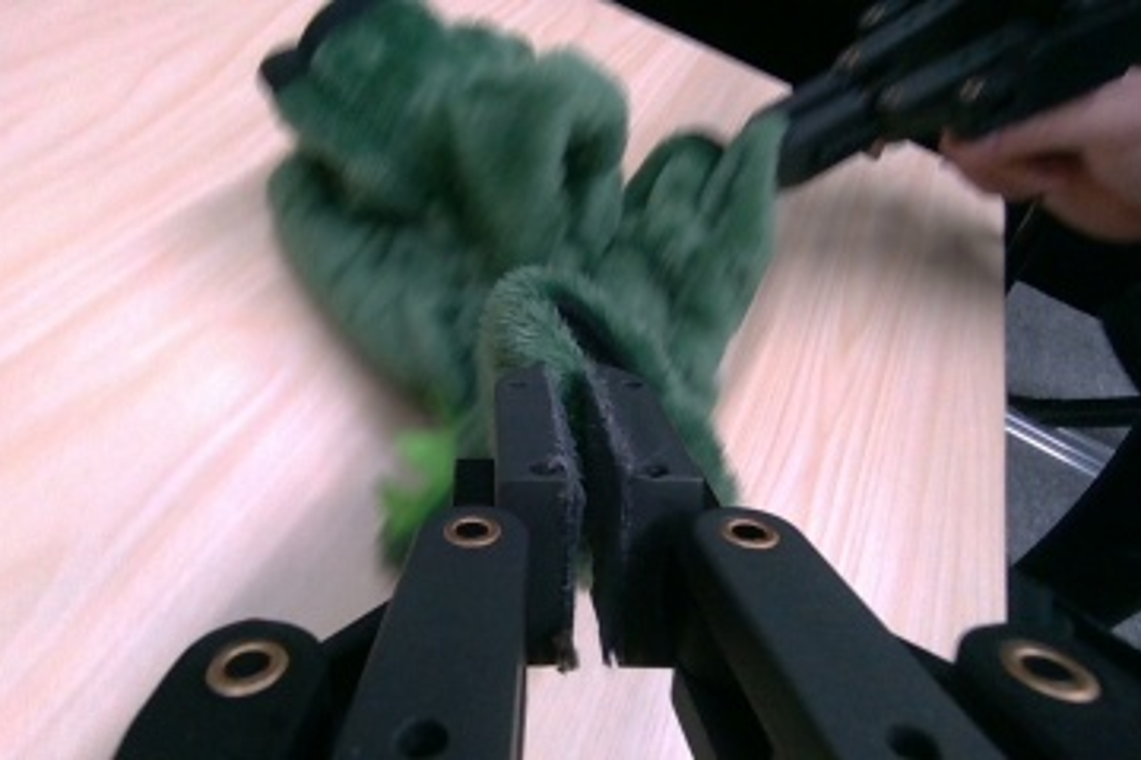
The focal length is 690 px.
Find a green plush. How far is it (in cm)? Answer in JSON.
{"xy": [486, 261], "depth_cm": 20.5}
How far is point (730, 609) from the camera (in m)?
0.061
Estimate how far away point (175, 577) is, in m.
0.165
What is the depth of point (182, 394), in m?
0.195
